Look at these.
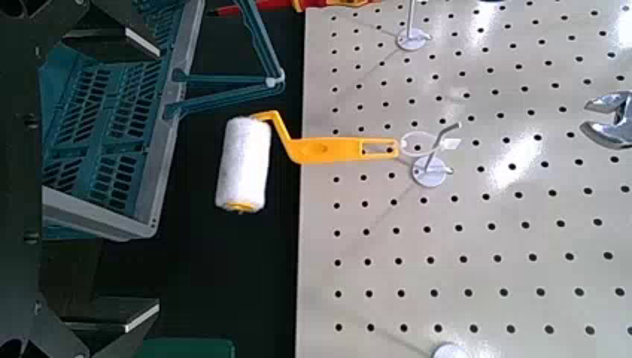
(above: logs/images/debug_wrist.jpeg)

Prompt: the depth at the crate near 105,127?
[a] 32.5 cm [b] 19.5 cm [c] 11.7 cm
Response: [a] 32.5 cm

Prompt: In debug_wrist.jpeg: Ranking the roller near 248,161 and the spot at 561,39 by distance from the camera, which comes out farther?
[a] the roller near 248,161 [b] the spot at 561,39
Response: [b] the spot at 561,39

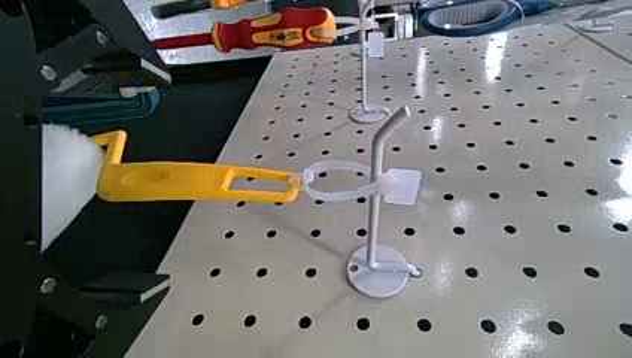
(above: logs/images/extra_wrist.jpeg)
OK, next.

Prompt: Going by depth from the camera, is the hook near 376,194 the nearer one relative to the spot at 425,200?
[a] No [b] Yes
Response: [b] Yes

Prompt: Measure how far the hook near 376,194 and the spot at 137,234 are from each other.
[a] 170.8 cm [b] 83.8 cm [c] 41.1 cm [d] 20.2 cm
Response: [d] 20.2 cm

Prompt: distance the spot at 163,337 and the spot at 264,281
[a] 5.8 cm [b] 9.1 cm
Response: [a] 5.8 cm

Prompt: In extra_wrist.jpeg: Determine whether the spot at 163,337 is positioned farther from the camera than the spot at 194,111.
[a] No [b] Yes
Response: [a] No

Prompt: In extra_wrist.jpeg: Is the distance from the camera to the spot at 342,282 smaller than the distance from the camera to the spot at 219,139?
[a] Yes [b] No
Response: [a] Yes

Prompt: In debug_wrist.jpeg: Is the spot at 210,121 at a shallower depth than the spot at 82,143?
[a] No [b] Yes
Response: [a] No

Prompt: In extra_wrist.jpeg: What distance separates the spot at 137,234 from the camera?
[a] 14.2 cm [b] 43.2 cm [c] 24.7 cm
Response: [c] 24.7 cm

